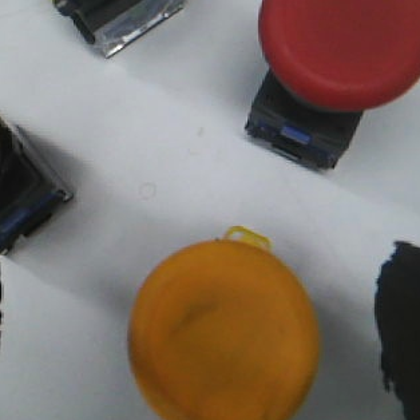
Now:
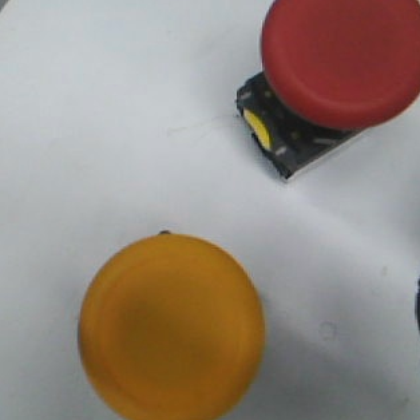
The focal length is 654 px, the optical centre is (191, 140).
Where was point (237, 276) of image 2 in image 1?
out of view
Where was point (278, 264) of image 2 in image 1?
[101, 133]
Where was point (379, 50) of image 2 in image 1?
out of view
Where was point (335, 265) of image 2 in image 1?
[154, 130]
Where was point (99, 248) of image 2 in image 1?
out of view
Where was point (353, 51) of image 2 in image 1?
out of view
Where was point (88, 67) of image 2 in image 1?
out of view
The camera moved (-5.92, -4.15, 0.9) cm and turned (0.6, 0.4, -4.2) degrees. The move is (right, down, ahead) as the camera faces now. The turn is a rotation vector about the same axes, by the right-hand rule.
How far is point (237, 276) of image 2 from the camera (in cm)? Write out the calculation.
In image 1: out of view, so can't triangulate
Estimated depth ~ 13.7 cm
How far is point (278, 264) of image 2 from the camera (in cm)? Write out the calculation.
In image 1: (101, 133)
Lens distortion: small
Corrected for the turn = (101, 133) rotated by (-0.6, -0.4, 4.2) degrees = (97, 133)
Disparity in x = 97 - 278 = -181 px
Pixels from centre = 97 - 191 = -94 px
Depth = (focal length * move right - pixels from centre * move ahead) / disparity = (654 * (-5.92) - (-94) * 0.9) / (-181) = (-3871.68 - (-84.6)) / (-181) = -3787.08 / (-181) = 20.9 cm
